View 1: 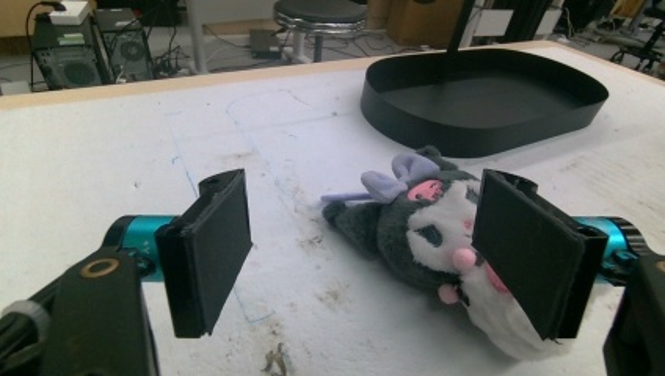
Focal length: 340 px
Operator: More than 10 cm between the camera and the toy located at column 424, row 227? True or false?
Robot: True.
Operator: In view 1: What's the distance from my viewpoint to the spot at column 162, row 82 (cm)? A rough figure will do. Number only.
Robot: 34
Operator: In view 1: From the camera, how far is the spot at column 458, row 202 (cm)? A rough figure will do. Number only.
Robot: 17
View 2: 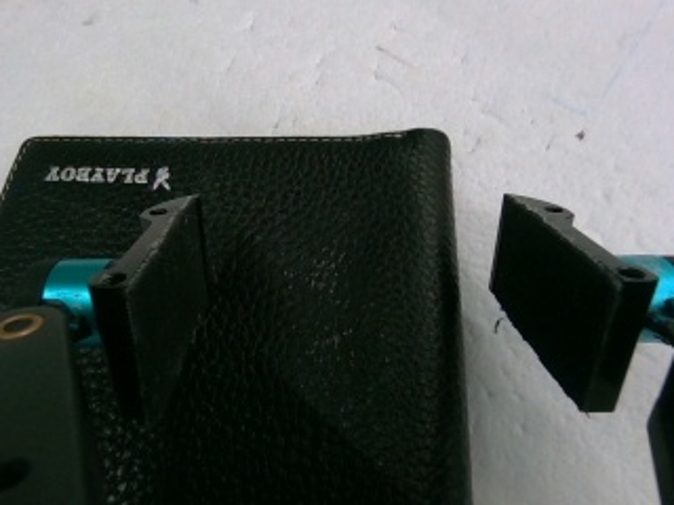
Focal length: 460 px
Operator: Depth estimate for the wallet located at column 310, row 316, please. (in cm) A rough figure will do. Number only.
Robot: 10
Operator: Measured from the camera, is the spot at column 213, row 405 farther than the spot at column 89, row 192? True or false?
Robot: False.
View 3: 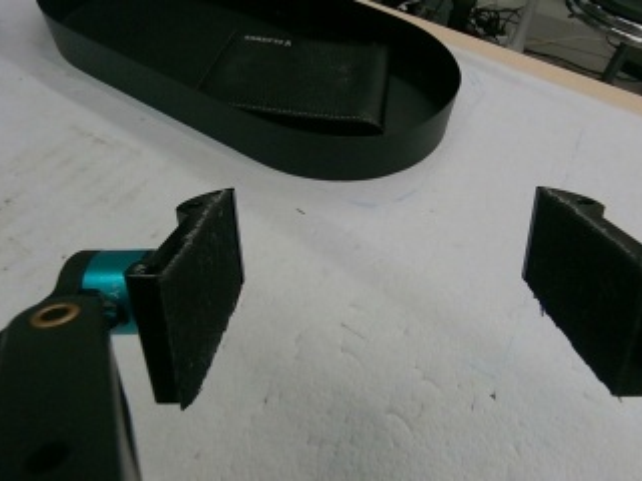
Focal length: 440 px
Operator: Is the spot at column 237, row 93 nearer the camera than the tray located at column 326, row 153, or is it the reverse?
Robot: tray located at column 326, row 153
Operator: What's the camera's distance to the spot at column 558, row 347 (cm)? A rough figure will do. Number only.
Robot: 18
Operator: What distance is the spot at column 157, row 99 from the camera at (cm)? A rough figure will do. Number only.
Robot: 26
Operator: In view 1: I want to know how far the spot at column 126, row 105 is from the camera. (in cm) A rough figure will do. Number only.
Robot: 30
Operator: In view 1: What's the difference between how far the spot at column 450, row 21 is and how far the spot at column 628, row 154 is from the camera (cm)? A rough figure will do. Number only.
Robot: 211
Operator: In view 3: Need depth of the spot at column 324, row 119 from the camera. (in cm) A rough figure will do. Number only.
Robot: 24
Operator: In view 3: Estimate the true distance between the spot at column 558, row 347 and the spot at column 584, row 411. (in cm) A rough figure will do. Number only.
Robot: 3
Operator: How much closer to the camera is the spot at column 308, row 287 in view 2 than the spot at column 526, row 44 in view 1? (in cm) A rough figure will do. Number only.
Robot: 50
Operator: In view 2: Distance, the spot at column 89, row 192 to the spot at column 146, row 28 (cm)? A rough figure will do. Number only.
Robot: 7
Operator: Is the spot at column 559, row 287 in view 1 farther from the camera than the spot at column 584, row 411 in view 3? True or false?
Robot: False.
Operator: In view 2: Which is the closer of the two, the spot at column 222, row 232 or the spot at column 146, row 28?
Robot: spot at column 222, row 232
